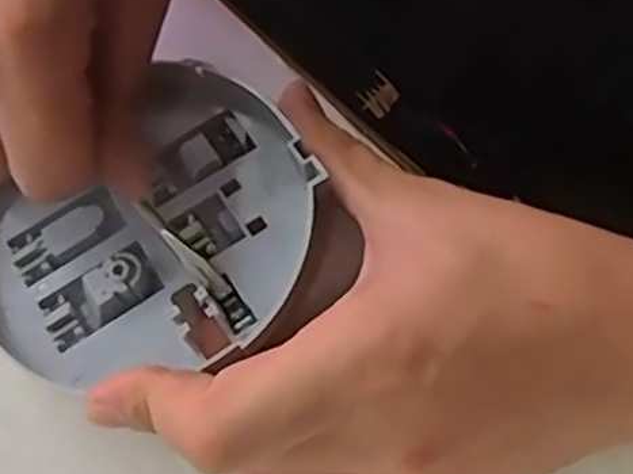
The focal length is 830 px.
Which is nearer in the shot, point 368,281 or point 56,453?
point 368,281

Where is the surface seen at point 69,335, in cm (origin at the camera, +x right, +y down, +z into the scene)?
(-7.2, 2.8, 24.1)

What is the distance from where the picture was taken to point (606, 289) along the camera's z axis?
8.52 inches

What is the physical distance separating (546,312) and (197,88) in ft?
0.43

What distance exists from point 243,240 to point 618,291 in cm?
10.5

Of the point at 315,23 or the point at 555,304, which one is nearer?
the point at 555,304

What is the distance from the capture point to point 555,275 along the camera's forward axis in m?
0.21

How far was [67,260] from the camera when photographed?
249 mm

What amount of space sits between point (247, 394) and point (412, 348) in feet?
0.13

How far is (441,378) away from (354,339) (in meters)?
0.02

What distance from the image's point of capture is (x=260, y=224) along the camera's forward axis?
248 mm

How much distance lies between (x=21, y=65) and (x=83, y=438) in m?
0.12

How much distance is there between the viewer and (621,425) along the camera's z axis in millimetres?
232

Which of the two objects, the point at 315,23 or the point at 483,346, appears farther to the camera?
the point at 315,23

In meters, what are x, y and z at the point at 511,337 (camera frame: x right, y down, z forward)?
(0.048, 0.024, 0.205)

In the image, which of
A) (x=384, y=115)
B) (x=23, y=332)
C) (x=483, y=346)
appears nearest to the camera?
(x=483, y=346)

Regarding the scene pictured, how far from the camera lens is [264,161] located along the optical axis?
10.02 inches

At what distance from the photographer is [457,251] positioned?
213 millimetres

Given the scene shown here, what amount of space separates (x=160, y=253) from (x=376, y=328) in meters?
0.08

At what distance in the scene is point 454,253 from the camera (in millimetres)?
212

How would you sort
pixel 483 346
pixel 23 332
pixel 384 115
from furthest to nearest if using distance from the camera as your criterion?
pixel 384 115 → pixel 23 332 → pixel 483 346

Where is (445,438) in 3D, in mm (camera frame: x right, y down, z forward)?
(31, 49, 204)

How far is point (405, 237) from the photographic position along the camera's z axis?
0.732 ft
